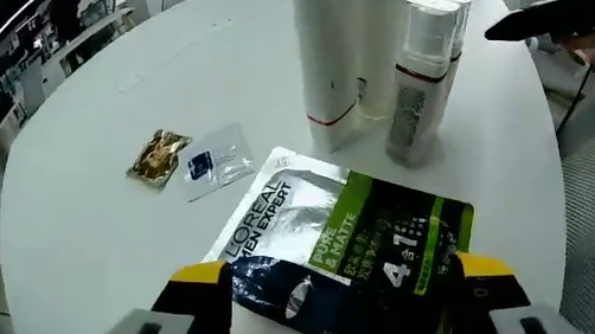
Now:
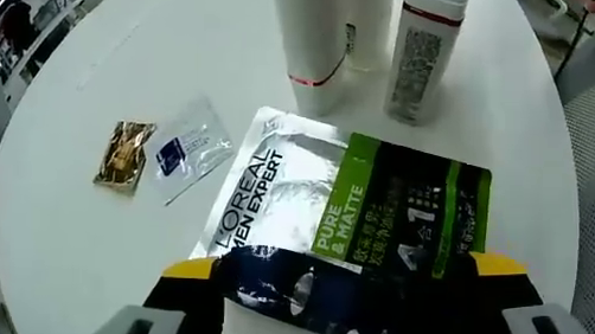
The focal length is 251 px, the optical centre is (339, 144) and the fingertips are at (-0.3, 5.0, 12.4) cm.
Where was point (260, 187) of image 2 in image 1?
[269, 210]
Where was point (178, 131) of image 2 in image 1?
[210, 146]
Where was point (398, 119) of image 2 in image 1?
[395, 160]
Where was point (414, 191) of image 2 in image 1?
[400, 220]
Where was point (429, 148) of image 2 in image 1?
[418, 185]
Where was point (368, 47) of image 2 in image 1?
[377, 99]
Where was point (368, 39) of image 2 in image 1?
[377, 92]
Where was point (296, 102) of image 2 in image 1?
[312, 137]
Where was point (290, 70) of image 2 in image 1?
[308, 110]
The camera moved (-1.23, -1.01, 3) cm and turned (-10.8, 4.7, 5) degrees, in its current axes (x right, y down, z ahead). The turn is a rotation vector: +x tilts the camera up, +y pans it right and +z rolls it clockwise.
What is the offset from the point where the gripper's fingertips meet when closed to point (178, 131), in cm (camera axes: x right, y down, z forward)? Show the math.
Same point in image 1: (210, 146)
Lens distortion: too large to triangulate
Depth by eye ≈ 16.4 cm
Right of the camera ≈ -12.4 cm
Down from the camera ≈ -1.0 cm
Offset = (right, down, depth) - fingertips = (-12.4, -1.0, 16.4) - (-0.3, 5.0, 12.4) = (-12.1, -6.0, 4.0) cm
Would closing now pinch that exact spot? no
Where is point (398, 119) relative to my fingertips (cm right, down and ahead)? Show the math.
Same point in image 1: (395, 160)
Lens distortion: small
With the camera's turn undone = (395, 160) rotated by (10.8, -4.7, -5) degrees = (373, 109)
Disparity in x = 373 - 398 = -25 px
Pixels from centre = 373 - 339 = 34 px
Depth = (focal length × move right - pixels from centre × move ahead) / disparity = (251 × (-1.23) - 34 × 3) / (-25) = (-308.73 - 102) / (-25) = -410.73 / (-25) = 16.4 cm
Right of the camera = (x - centre x) × depth / focal length = (398 - 339) × 16.4 / 251 = 3.9 cm
Down from the camera = (y - centre y) × depth / focal length = (119 - 144) × 16.4 / 251 = -1.6 cm
Offset = (right, down, depth) - fingertips = (3.9, -1.6, 16.4) - (-0.3, 5.0, 12.4) = (4.2, -6.6, 4.0) cm
Would closing now pinch that exact spot? no
